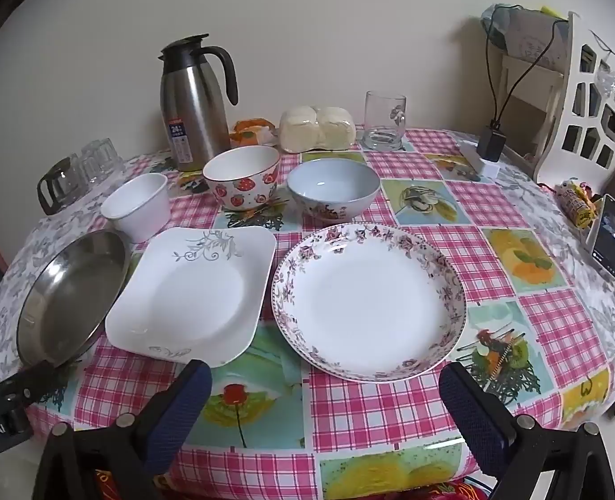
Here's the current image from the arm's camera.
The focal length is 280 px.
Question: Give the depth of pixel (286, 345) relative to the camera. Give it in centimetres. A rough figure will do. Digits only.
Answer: 23

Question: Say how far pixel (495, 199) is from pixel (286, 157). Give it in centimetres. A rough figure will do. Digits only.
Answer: 39

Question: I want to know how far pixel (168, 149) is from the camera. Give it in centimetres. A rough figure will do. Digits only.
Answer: 64

